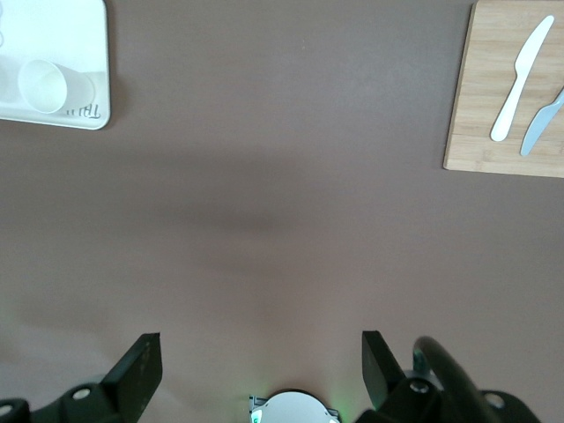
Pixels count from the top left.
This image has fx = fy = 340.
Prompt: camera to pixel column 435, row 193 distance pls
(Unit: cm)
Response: 56.1 cm

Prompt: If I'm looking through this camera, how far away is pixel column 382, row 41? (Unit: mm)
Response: 508 mm

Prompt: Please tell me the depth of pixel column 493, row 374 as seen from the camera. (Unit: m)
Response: 0.643 m

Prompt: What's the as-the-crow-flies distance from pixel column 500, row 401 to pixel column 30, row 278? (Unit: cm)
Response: 84.9 cm

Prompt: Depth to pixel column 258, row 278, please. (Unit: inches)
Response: 25.2 in

